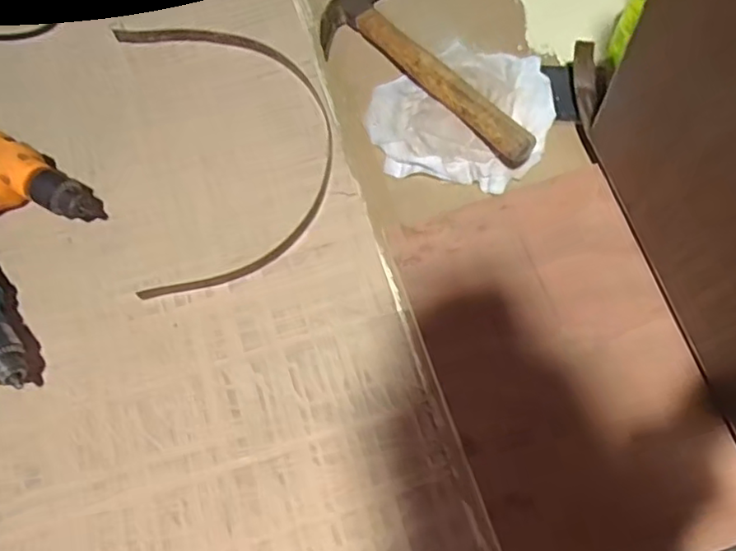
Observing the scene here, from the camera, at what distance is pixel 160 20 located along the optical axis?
0.769 meters

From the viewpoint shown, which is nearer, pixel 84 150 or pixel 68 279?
pixel 68 279

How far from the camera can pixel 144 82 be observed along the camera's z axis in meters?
0.746

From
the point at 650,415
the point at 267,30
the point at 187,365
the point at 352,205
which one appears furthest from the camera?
the point at 267,30

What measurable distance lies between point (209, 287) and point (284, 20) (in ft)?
1.150

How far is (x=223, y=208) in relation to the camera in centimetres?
67.4

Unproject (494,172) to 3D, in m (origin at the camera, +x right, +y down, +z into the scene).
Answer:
(0.135, -0.110, 0.666)

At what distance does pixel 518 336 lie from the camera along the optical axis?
22.94 inches

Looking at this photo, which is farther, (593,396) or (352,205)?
(352,205)

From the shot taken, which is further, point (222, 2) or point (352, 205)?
point (222, 2)

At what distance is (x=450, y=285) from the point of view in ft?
1.972

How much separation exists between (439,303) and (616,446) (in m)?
0.201

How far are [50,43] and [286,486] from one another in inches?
24.25

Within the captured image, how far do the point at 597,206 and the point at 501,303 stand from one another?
5.41 inches

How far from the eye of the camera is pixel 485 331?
1.919 ft

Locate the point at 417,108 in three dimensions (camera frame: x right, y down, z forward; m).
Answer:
(0.055, -0.186, 0.694)

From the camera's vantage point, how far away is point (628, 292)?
582 mm

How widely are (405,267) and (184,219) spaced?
248mm

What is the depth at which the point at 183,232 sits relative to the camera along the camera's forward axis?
66.7cm

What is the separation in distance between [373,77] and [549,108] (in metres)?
0.202

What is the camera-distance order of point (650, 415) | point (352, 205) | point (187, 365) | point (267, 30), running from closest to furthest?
point (650, 415)
point (187, 365)
point (352, 205)
point (267, 30)

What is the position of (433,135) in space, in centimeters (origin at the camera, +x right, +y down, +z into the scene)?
(7.1, -15.3, 68.0)

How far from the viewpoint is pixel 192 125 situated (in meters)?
0.718
